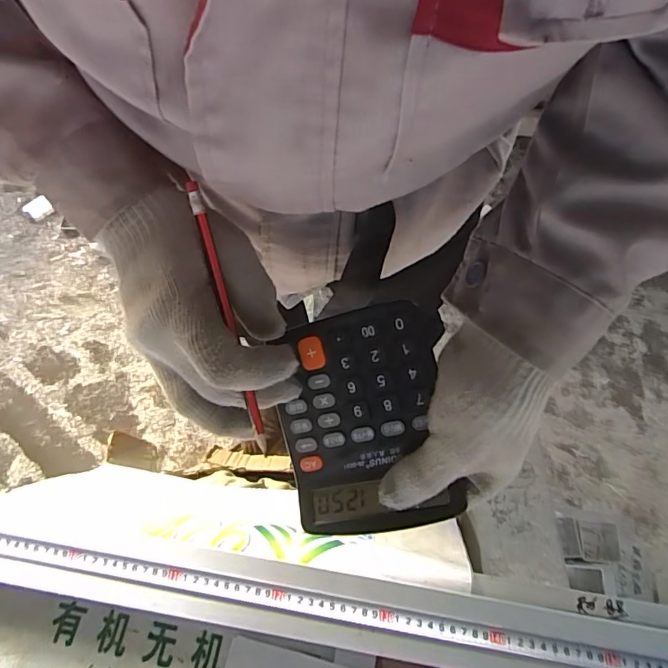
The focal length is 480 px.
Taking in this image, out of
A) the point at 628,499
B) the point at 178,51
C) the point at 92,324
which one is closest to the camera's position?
the point at 178,51

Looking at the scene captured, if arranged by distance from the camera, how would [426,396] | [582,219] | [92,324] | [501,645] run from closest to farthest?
1. [582,219]
2. [426,396]
3. [501,645]
4. [92,324]

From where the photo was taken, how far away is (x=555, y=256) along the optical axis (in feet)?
0.848

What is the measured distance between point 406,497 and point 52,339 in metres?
1.207

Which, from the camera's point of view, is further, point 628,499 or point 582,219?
point 628,499

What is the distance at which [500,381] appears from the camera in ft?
0.861

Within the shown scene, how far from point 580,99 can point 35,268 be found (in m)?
1.404

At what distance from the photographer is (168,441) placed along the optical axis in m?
1.140

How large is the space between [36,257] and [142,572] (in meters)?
1.151

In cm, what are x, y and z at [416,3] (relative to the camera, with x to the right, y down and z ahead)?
(2.6, -10.3, 15.1)

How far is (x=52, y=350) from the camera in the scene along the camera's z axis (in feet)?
4.002

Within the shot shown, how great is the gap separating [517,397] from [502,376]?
0.015 meters

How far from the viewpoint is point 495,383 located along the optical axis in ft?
0.865

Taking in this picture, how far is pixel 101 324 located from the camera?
49.74 inches

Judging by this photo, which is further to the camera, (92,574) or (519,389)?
(92,574)

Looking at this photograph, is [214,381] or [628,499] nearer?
[214,381]

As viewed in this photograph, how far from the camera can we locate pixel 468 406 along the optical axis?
0.266 metres

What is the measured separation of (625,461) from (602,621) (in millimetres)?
750

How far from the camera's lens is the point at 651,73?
23.2 centimetres

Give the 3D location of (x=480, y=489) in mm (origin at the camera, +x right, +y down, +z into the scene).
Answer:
(93, 100, 308)

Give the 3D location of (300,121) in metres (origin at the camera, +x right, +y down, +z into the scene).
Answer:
(-0.013, -0.085, 0.192)

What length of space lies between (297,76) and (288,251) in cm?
18.9

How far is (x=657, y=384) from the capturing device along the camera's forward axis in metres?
1.147
